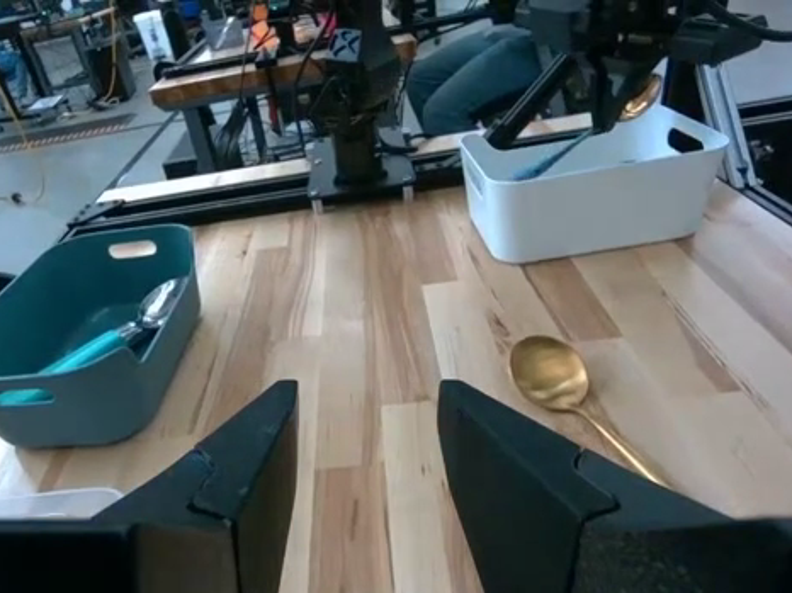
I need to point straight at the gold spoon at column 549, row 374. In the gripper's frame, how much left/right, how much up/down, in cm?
right 13.7, down 10.7
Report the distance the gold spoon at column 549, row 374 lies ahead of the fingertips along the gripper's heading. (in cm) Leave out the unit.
22.8
